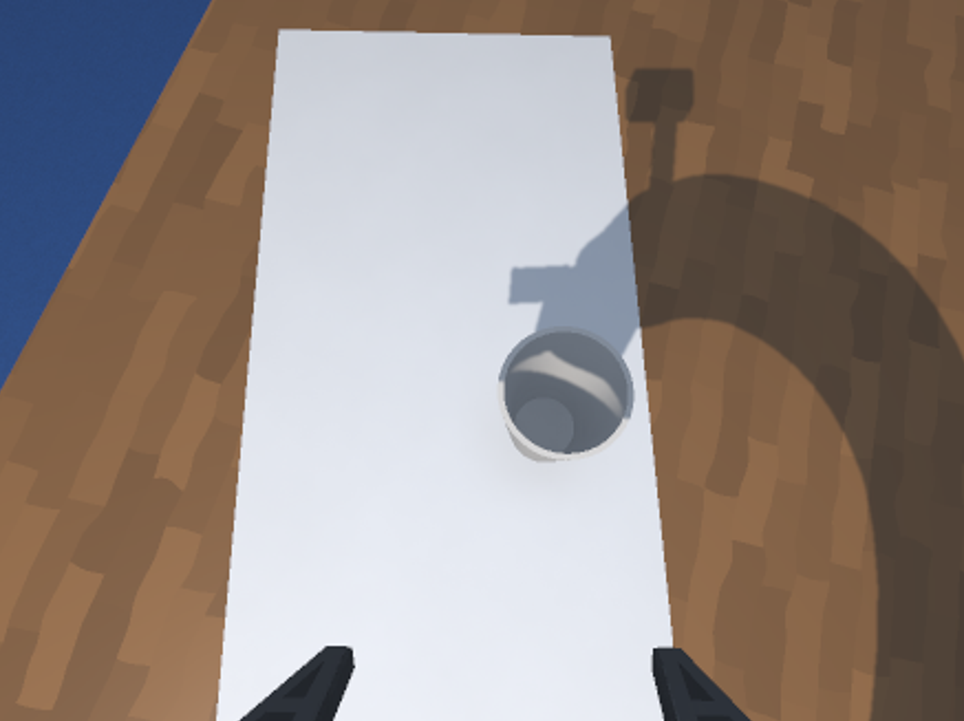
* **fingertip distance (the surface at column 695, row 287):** 34.4 centimeters
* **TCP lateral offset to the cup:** right: 2.5 centimeters
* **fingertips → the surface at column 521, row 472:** 24.7 centimeters
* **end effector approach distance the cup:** 24.4 centimeters
